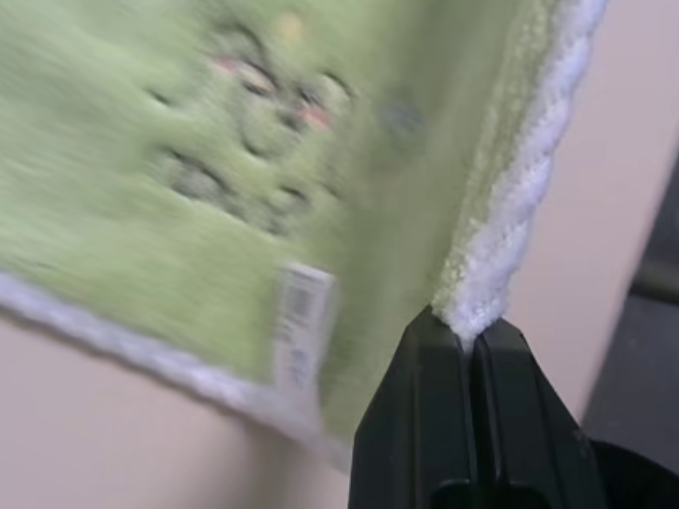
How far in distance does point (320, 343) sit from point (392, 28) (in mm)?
89

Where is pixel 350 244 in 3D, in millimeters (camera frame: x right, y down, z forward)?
(3, -3, 179)

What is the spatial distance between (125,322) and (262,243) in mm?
41

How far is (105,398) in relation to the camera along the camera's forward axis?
0.166m

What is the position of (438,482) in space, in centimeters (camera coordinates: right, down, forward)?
(1.3, 2.9, 7.9)

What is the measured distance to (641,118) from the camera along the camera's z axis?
0.194m

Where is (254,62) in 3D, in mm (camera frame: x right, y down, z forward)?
(-22, -50, 174)

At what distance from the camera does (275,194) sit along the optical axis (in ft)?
0.579

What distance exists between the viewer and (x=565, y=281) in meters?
0.187

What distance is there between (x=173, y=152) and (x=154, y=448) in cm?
7.7

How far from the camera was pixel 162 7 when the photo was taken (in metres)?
0.168

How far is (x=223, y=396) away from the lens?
17.1 cm

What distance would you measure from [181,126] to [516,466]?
126 mm

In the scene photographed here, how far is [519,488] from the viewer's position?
78 mm

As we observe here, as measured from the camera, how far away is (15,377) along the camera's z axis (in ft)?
0.535

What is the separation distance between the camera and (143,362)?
0.552 ft

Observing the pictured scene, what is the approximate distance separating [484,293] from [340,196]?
76mm

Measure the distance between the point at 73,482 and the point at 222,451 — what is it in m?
0.037
